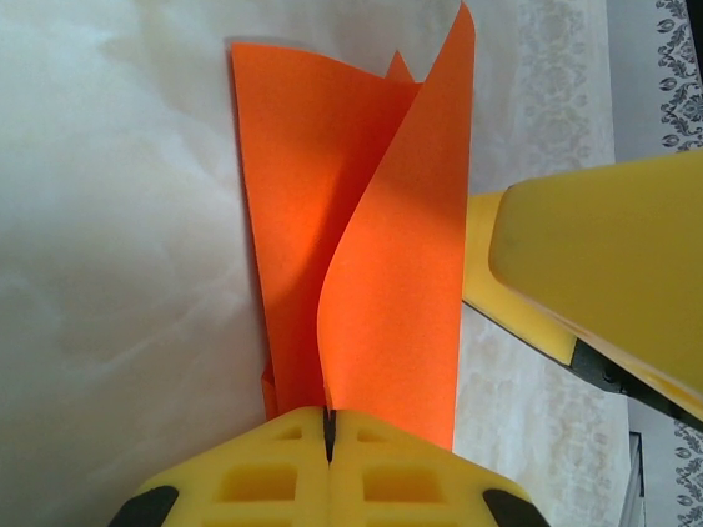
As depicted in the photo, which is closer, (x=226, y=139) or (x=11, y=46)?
(x=11, y=46)

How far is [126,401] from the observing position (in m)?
0.071

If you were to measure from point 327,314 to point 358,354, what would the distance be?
1.1 cm

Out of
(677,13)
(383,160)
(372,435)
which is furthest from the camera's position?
(677,13)

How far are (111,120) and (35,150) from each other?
0.012m

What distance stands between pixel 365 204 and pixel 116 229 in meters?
0.049

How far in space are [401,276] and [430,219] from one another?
0.047 ft

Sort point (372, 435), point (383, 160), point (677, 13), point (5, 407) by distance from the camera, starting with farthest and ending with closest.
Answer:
point (677, 13)
point (383, 160)
point (372, 435)
point (5, 407)

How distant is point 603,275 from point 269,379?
61mm

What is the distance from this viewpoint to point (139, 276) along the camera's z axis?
0.241 ft

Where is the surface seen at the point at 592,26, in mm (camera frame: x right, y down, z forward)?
(198, -194, 407)

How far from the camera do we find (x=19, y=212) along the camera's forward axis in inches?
2.35

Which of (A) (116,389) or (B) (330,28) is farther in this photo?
(B) (330,28)

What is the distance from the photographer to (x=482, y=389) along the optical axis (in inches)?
7.45

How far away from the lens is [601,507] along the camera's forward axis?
0.393 metres

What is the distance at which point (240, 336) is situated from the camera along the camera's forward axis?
9.0 cm

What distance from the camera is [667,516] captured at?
606 mm

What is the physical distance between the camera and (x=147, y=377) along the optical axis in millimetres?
74

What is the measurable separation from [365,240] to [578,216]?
46 millimetres

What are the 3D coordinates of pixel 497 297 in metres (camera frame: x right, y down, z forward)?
(0.041, 0.010, 0.142)

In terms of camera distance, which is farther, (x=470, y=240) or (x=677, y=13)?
(x=677, y=13)

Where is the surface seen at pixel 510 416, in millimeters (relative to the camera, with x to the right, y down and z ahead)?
(68, 66, 215)

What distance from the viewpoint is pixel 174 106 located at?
0.079 m
